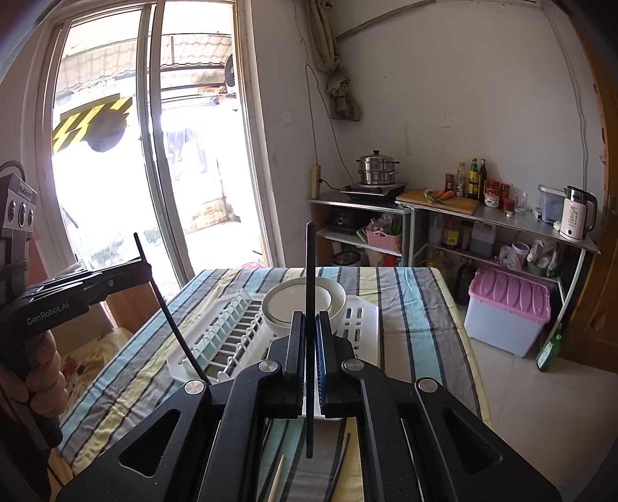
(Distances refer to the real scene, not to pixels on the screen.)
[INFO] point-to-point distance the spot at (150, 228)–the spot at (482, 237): 1.973 metres
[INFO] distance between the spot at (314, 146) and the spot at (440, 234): 1.054 metres
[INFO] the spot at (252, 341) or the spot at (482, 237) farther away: The spot at (482, 237)
